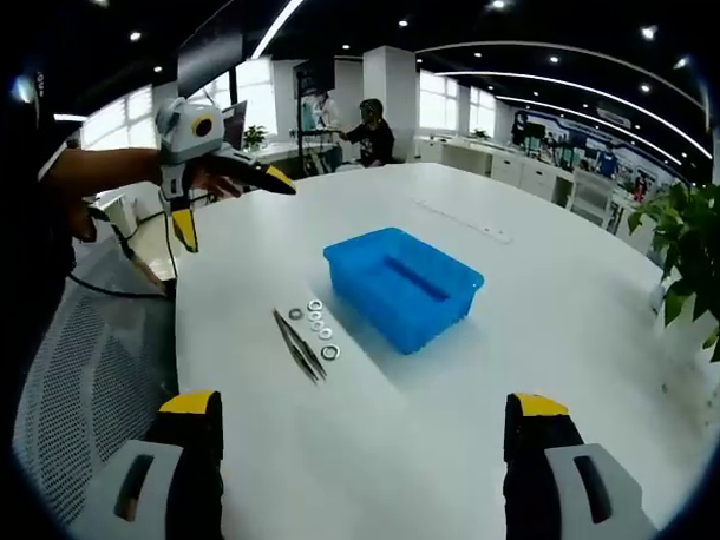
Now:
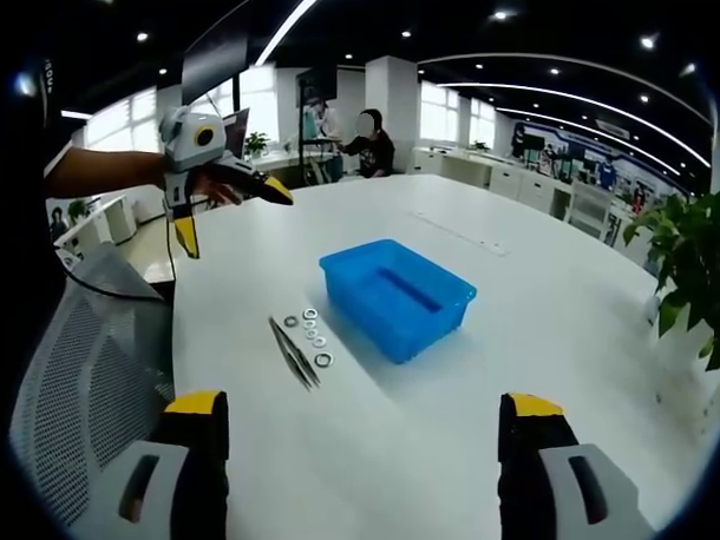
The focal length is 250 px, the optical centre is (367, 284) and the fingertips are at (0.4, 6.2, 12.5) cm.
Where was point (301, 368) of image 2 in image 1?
[307, 361]
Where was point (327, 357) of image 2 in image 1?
[334, 350]
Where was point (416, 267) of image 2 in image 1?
[422, 255]
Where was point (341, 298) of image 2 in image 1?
[347, 289]
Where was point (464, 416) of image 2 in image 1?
[472, 408]
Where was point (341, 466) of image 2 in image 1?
[348, 462]
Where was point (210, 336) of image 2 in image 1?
[213, 331]
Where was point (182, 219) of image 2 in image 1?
[179, 212]
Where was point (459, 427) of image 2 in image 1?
[467, 419]
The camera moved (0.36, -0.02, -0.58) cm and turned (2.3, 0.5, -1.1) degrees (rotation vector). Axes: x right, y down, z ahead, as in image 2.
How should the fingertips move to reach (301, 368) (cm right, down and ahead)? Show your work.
In image 1: (307, 361)
Lens distortion: small
Corrected for the turn = (307, 361) rotated by (-2.3, -0.5, 1.1) degrees = (302, 371)
Parallax in y = 371 − 368 = 3 px, too small to triangulate
Estimated depth ≈ 24.1 cm
Right of the camera ≈ -6.7 cm
Down from the camera ≈ 8.7 cm
From the fingertips = (right, down, depth) − fingertips = (-6.7, 8.7, 24.1) − (0.4, 6.2, 12.5) = (-7.1, 2.5, 11.6) cm
If I closed now, would that point be between the fingertips? no
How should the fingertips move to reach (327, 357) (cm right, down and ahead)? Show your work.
In image 1: (334, 350)
Lens distortion: small
Corrected for the turn = (334, 350) rotated by (-2.3, -0.5, 1.1) degrees = (330, 360)
Parallax in x = 330 − 327 = 3 px, too small to triangulate
Estimated depth ≈ 25.5 cm
Right of the camera ≈ -4.2 cm
Down from the camera ≈ 7.8 cm
From the fingertips = (right, down, depth) − fingertips = (-4.2, 7.8, 25.5) − (0.4, 6.2, 12.5) = (-4.6, 1.6, 13.0) cm
If I closed now, would that point be between the fingertips? no
